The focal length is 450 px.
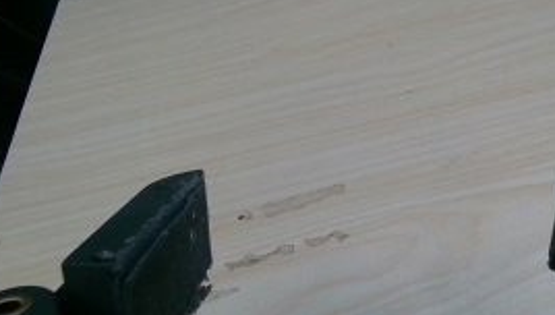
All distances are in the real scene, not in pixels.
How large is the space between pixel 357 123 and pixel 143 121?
124 millimetres

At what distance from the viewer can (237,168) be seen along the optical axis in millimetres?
235

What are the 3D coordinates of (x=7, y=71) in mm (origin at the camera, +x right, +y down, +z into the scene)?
(-578, -186, 1069)

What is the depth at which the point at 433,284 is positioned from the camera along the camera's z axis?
17.0cm

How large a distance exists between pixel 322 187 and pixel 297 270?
1.78 inches

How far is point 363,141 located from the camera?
0.23 m

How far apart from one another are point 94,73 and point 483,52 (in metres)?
0.26

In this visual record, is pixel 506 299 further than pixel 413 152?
No

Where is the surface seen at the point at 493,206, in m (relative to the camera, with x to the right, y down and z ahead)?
(0.097, 0.022, 0.189)

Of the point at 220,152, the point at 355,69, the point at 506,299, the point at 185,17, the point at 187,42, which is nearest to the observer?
the point at 506,299

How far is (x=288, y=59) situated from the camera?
11.68 inches

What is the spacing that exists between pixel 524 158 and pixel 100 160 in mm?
221

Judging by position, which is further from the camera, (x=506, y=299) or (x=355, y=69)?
(x=355, y=69)

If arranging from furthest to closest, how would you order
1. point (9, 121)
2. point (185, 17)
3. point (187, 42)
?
1. point (9, 121)
2. point (185, 17)
3. point (187, 42)

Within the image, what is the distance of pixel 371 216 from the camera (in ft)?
0.65

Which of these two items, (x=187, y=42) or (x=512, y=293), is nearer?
(x=512, y=293)

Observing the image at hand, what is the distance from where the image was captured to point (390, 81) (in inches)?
10.34

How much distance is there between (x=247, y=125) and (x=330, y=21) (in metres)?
0.12

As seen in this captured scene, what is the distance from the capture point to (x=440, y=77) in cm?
25.8

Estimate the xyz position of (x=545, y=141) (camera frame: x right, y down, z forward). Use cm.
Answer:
(13.5, -0.8, 20.9)

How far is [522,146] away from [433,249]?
7.8 cm

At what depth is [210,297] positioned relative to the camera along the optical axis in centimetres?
18.6

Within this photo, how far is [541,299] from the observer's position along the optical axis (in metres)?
0.16
